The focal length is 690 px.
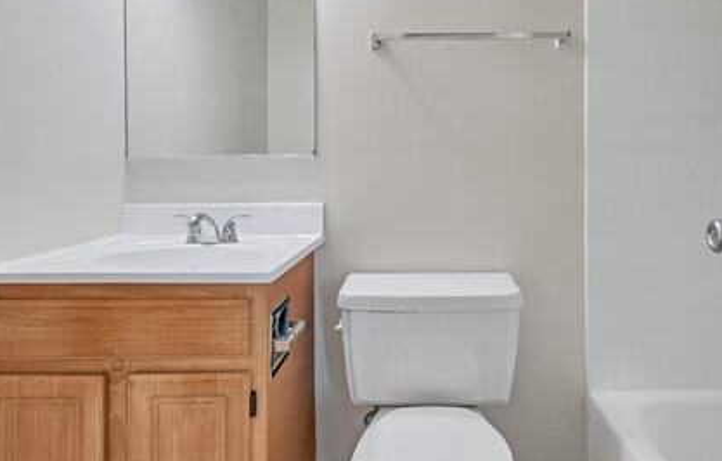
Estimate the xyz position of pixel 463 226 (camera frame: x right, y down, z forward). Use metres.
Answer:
(0.32, -0.01, 2.14)

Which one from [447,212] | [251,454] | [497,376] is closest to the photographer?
[251,454]

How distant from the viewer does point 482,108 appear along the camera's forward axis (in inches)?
84.1

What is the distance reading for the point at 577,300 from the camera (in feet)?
6.97

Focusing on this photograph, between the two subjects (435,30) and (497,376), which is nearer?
(497,376)

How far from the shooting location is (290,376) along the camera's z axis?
1765 millimetres

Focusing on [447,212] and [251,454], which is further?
[447,212]

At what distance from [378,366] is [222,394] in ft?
1.68

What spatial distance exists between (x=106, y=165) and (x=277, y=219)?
20.4 inches

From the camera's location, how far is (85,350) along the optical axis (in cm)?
148

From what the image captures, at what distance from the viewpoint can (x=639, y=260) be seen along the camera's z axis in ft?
6.84

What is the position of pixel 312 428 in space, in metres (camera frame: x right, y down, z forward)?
(-0.15, 0.62, 2.14)

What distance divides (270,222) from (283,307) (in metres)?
0.54

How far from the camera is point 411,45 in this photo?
2.15 meters

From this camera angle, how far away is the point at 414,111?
215 centimetres

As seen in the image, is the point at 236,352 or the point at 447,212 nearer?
the point at 236,352

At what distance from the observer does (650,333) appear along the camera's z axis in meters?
2.08

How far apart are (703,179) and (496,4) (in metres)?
0.84

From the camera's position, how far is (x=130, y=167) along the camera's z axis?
2.24m

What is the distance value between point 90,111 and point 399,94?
2.93 feet

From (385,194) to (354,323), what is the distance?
50 centimetres

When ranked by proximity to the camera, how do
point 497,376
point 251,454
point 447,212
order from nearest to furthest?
point 251,454 < point 497,376 < point 447,212

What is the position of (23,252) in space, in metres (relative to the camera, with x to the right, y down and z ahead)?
(-0.78, 0.05, 1.68)
